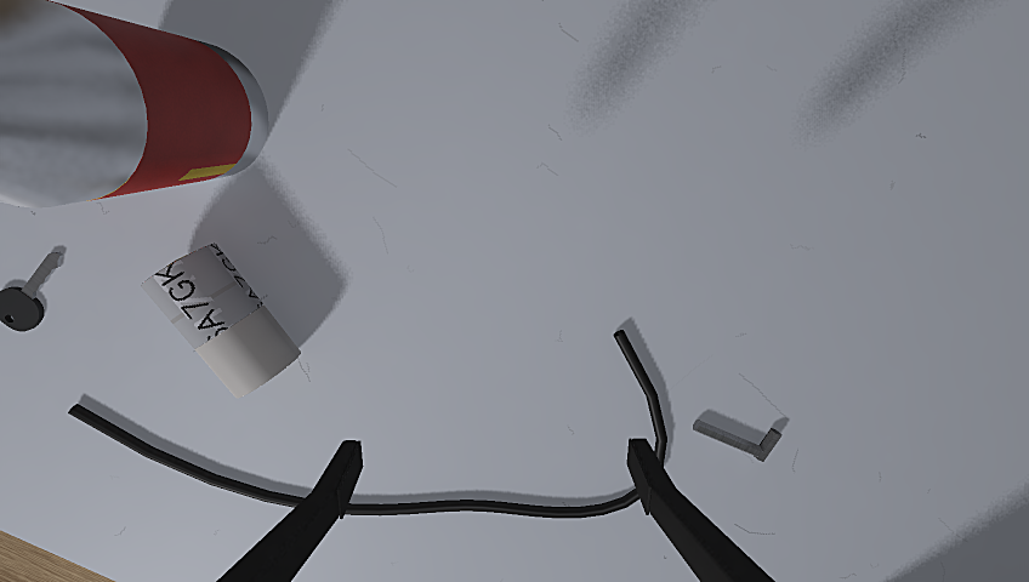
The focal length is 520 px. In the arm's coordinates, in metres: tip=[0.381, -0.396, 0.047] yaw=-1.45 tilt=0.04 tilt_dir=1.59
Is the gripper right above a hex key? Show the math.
Hex key: pixel (738, 441)
Spot straight below the gripper: (503, 345)
Error right in the image ≈ 0.118 m
Error up in the image ≈ -0.049 m
Image right, in the arm's axes = (cos(yaw), sin(yaw)) = (cos(-1.45), sin(-1.45)) = (0.121, -0.993)
Image up, in the arm's axes = (-sin(yaw), cos(yaw)) = (0.993, 0.121)
Move = error right × image right + error up × image up = 0.118 × (0.121, -0.993) + (-0.049) × (0.993, 0.121) = (-0.034, -0.123) m
Target = tip + move = (0.381, -0.396) + (-0.034, -0.123) = (0.347, -0.519) m
Distance to move = √((-0.034)² + (-0.123)²) = 0.128 m
Lined up (within 0.02 m)? 0.128 ≥ 0.02, so no
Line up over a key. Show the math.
Key: pixel (26, 297)
Spot straight below the gripper: (503, 345)
Error right in the image ≈ -0.222 m
Error up in the image ≈ 0.021 m
Image right, in the arm's axes = (cos(yaw), sin(yaw)) = (cos(-1.45), sin(-1.45)) = (0.121, -0.993)
Image up, in the arm's axes = (-sin(yaw), cos(yaw)) = (0.993, 0.121)
Move = error right × image right + error up × image up = -0.222 × (0.121, -0.993) + 0.021 × (0.993, 0.121) = (-0.006, 0.223) m
Target = tip + move = (0.381, -0.396) + (-0.006, 0.223) = (0.375, -0.173) m
Distance to move = √((-0.006)² + 0.223²) = 0.223 m
Already lined up (within 0.02 m)? 0.223 ≥ 0.02, so no
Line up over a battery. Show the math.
Battery: pixel (222, 319)
Spot straight below the gripper: (503, 345)
Error right in the image ≈ -0.115 m
Error up in the image ≈ 0.022 m
Image right, in the arm's axes = (cos(yaw), sin(yaw)) = (cos(-1.45), sin(-1.45)) = (0.121, -0.993)
Image up, in the arm's axes = (-sin(yaw), cos(yaw)) = (0.993, 0.121)
Move = error right × image right + error up × image up = -0.115 × (0.121, -0.993) + 0.022 × (0.993, 0.121) = (0.008, 0.117) m
Target = tip + move = (0.381, -0.396) + (0.008, 0.117) = (0.389, -0.279) m
Distance to move = √(0.008² + 0.117²) = 0.117 m
Already lined up (within 0.02 m)? 0.117 ≥ 0.02, so no
